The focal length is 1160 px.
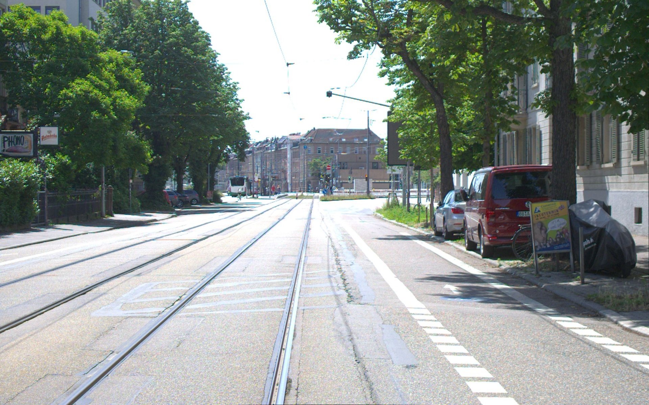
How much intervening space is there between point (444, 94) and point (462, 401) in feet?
101

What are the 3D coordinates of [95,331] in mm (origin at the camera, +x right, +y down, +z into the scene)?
(-2391, 1398, 12227)

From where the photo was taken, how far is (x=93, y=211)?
5705cm

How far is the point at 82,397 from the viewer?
829 cm

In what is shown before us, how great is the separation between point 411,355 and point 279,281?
8.55 m

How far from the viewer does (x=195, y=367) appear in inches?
389

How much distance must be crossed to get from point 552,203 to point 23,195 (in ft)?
78.5

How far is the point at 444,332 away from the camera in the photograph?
12596mm

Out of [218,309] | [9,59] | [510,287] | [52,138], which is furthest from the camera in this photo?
[9,59]

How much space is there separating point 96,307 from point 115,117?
3980cm

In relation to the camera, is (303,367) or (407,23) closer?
(303,367)

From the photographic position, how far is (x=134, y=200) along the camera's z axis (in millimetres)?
71379

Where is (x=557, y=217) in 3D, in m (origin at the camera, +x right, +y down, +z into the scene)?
(4.09, 0.34, 20.16)

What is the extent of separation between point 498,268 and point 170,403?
1621 cm

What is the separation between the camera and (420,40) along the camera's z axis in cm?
3557

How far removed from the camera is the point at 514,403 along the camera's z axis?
27.1ft

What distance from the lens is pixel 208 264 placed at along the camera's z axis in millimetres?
23428

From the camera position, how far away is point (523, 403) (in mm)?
8243

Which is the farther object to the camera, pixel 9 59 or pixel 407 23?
pixel 9 59

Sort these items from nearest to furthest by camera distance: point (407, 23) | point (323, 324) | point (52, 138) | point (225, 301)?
point (323, 324) → point (225, 301) → point (407, 23) → point (52, 138)

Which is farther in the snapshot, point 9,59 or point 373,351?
point 9,59

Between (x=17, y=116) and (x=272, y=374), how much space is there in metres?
50.4

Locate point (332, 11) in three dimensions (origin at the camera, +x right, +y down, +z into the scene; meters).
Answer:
(0.34, -6.14, 38.24)
